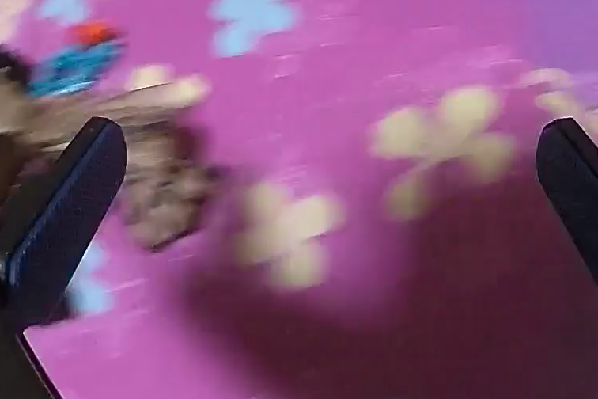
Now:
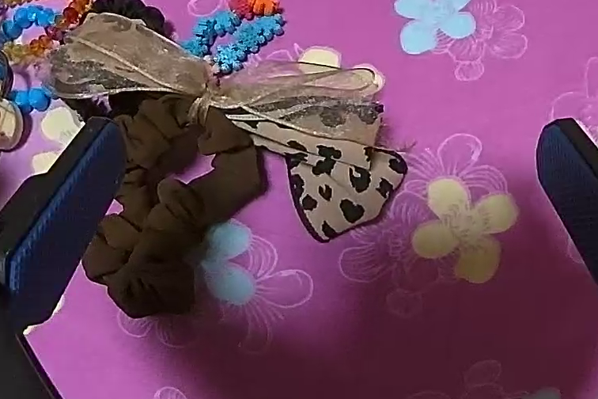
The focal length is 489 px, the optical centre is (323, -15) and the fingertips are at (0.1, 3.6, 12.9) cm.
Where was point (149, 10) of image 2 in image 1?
[12, 57]
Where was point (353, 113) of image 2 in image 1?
[153, 130]
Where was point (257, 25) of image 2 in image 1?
[91, 55]
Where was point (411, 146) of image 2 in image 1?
[227, 153]
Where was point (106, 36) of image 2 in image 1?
out of view
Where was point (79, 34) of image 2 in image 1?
out of view
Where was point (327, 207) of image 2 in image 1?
[146, 221]
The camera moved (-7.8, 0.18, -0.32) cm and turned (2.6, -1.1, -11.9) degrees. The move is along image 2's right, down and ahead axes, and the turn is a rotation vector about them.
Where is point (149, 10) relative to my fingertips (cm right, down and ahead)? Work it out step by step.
In image 1: (12, 57)
Lens distortion: too large to triangulate
Depth by eye: about 21.7 cm
Right of the camera: about -8.1 cm
Down from the camera: about 1.2 cm
Offset = (right, down, depth) - fingertips = (-8.1, 1.2, 21.7) - (0.1, 3.6, 12.9) = (-8.2, -2.4, 8.8) cm
Between the fingers? no
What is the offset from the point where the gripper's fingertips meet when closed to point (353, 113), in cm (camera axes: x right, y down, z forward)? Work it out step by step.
In image 1: (153, 130)
Lens distortion: too large to triangulate
Depth by eye: about 15.5 cm
Right of the camera: about 1.0 cm
Down from the camera: about 4.2 cm
Offset = (right, down, depth) - fingertips = (1.0, 4.2, 15.5) - (0.1, 3.6, 12.9) = (0.9, 0.6, 2.6) cm
Between the fingers? no
